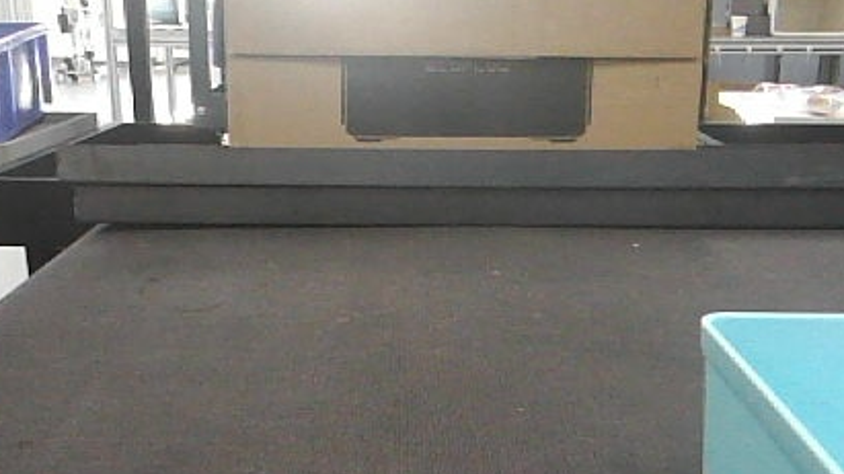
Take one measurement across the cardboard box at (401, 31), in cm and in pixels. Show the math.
Physical span: about 45.8 cm
Endpoints: (226, 31), (705, 31)
Span in the image = 705 - 226 = 479 px
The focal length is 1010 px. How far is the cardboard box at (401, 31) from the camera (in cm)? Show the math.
Depth = focal length * physical span / span in the image = 1010 * 45.8 / 479 = 96.6 cm
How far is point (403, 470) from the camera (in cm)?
52.0
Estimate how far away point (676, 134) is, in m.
0.996
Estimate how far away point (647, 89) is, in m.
0.989
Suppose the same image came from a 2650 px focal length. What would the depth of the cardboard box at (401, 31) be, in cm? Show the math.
Depth = focal length * physical span / span in the image = 2650 * 45.8 / 479 = 253.4 cm
